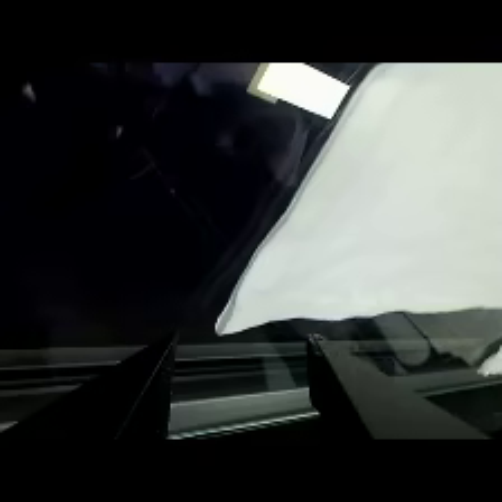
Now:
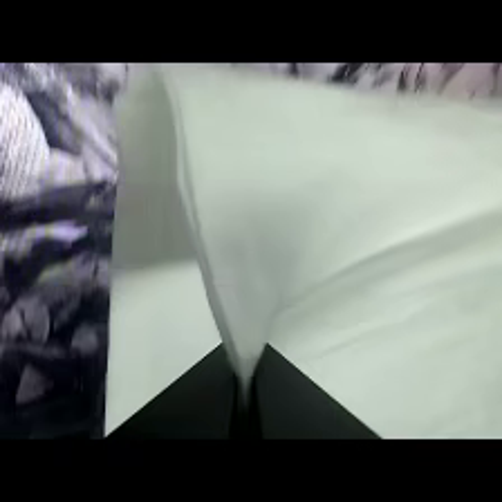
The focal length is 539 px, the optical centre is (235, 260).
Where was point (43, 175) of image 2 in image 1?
out of view
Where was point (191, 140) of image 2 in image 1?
out of view
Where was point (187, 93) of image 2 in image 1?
out of view
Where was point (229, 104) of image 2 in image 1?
out of view
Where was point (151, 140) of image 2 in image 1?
out of view
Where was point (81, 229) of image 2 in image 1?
out of view
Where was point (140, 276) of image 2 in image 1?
out of view
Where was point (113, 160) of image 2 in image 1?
out of view
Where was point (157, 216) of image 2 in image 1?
out of view
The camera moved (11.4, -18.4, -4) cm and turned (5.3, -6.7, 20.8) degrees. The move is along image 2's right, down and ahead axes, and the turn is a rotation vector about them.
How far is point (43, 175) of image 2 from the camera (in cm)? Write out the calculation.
In image 1: out of view, so can't triangulate
Depth ≈ 20.2 cm
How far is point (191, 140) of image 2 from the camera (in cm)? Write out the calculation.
In image 1: out of view, so can't triangulate
Depth ≈ 23.2 cm
